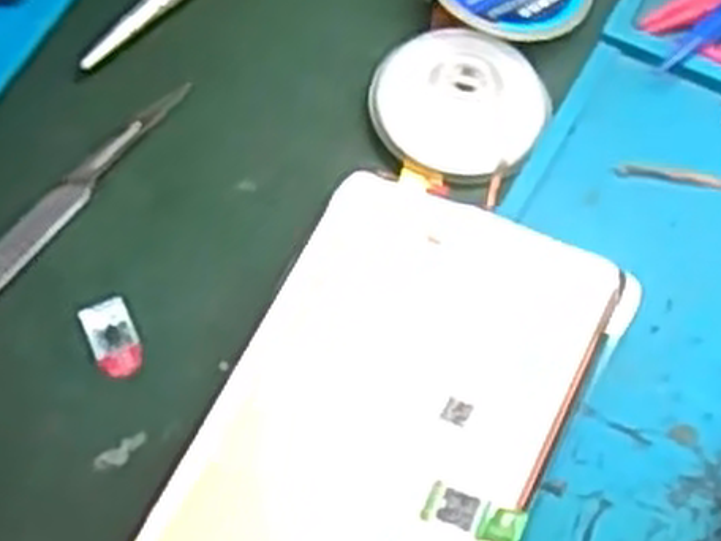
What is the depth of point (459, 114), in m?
0.30
